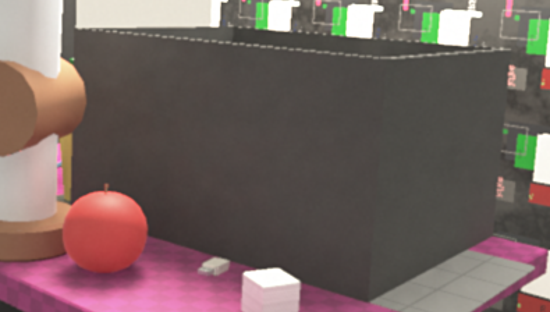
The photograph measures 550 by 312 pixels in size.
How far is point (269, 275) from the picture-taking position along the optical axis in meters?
0.716

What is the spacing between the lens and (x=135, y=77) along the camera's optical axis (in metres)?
0.898

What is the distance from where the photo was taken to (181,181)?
0.878 m

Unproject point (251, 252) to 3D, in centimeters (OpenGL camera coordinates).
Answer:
(-2.4, -9.6, -83.6)

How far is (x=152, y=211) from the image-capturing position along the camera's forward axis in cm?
90.8

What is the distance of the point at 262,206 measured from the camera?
2.694 feet

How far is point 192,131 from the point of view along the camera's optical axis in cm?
86.0

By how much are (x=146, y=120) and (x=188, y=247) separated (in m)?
0.143

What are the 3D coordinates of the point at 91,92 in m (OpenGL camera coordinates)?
(-0.211, 0.072, -0.941)

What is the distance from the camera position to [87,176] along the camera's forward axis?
962mm

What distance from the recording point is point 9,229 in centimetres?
79.3

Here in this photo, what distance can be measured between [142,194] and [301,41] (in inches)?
13.23

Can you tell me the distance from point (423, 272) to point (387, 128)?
0.188 m

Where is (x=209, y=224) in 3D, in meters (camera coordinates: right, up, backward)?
(-0.068, -0.071, -0.863)

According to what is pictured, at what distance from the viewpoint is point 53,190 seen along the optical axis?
2.757ft
